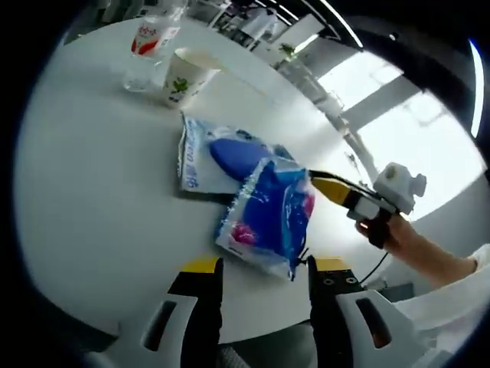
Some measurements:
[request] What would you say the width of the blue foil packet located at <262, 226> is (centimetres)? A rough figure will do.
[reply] about 9 cm
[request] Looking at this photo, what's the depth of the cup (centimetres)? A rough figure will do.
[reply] about 14 cm
